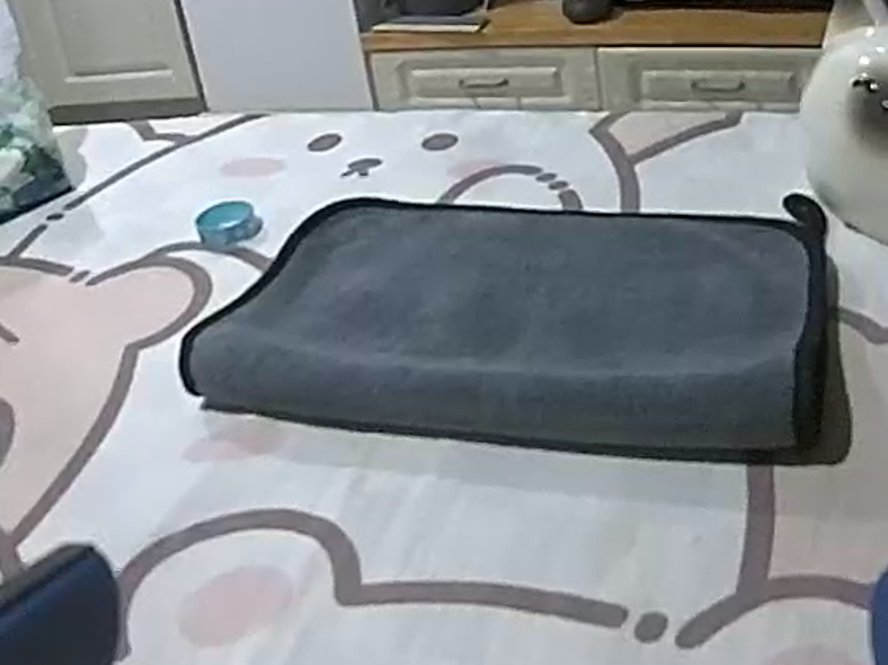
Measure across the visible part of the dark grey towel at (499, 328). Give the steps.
Physical size ≈ 30.5 cm
Edges: (191, 332), (827, 325)
Size in the image = √((827 - 191)² + (332 - 325)²) = 636 px
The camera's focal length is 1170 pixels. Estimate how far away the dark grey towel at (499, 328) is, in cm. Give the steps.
Depth = focal length · physical size / size in the image = 1170 · 30.5 / 636 = 56.1 cm
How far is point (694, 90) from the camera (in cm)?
230.3
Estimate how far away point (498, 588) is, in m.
0.444
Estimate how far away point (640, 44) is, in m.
2.280
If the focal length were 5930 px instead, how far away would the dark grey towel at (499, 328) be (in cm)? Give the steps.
Depth = focal length · physical size / size in the image = 5930 · 30.5 / 636 = 284.4 cm
